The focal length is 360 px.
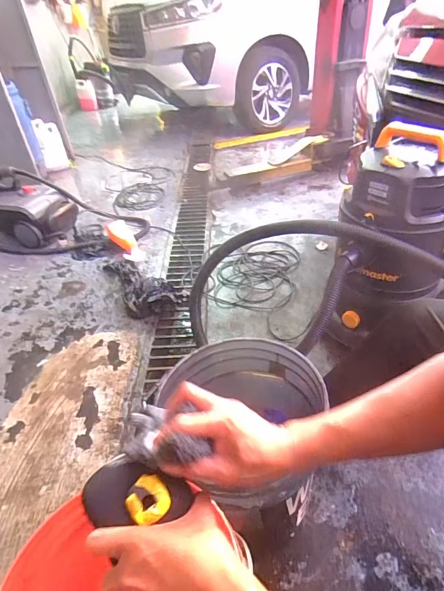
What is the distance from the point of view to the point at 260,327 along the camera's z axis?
4.529ft

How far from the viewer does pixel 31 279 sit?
175.5 centimetres

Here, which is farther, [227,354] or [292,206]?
[292,206]

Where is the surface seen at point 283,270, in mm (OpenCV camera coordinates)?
(293, -113, 1662)

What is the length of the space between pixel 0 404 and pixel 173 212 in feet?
4.819

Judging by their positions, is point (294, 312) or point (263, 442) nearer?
point (263, 442)

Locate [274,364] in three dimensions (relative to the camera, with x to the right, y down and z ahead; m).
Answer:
(0.115, 0.150, 0.764)

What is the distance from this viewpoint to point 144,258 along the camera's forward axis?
1853mm

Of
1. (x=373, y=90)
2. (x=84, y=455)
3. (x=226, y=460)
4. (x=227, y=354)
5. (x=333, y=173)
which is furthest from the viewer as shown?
(x=333, y=173)

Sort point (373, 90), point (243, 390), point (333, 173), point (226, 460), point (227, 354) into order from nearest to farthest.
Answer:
point (226, 460)
point (227, 354)
point (243, 390)
point (373, 90)
point (333, 173)

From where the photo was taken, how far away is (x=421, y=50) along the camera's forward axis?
4.686ft

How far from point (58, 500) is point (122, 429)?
22.2cm

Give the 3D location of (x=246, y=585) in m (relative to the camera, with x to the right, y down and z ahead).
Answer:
(0.019, 0.224, 0.267)

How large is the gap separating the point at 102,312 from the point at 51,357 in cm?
27.3

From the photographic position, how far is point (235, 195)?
8.159 feet

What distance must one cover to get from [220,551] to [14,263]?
6.219 ft

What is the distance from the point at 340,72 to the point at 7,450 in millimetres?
2548

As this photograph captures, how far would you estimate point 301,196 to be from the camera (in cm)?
237.7

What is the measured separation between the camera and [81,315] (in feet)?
4.991

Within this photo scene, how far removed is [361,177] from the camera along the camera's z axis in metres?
0.911

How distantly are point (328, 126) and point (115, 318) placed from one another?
2.100 metres

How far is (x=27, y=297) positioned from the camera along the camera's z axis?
5.363 ft
